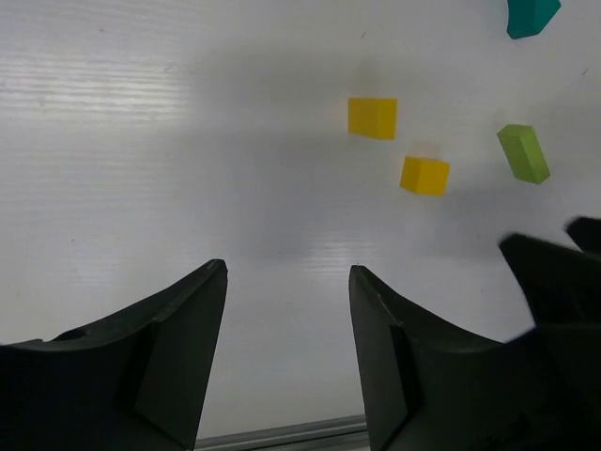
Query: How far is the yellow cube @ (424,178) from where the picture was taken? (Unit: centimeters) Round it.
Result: 28 centimeters
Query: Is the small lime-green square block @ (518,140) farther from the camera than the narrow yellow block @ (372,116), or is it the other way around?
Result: the small lime-green square block
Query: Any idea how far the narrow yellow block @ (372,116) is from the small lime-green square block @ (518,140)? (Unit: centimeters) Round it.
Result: 14 centimeters
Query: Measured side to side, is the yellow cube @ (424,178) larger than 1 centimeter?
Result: yes
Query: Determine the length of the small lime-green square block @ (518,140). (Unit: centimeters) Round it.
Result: 5 centimeters
